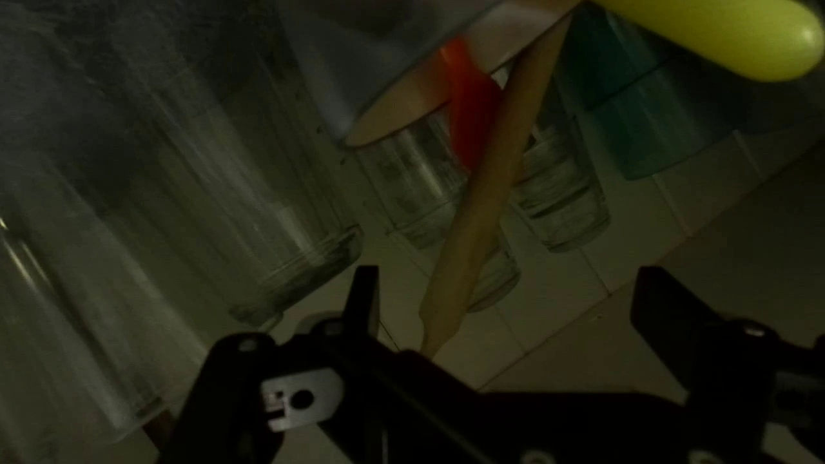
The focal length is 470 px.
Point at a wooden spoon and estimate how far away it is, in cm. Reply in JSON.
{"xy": [488, 187], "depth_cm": 17.3}
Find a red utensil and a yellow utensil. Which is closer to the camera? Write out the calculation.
Red utensil: at (474, 109), depth ~ 18.0 cm
Yellow utensil: at (741, 35), depth ~ 8.8 cm
Compare the depths: 8.8 < 18.0
Closer: yellow utensil
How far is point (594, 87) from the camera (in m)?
0.319
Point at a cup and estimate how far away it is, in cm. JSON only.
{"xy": [387, 57], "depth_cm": 9.9}
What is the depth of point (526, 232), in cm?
35.7
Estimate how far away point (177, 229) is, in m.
0.183
